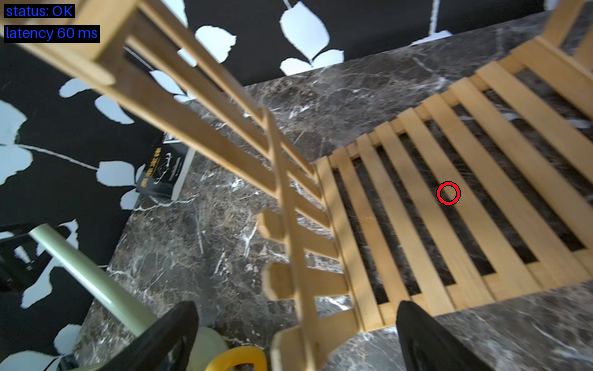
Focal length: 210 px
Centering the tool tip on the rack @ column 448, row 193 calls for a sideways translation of 16.3 cm right.
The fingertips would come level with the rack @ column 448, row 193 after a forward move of 13.5 cm.
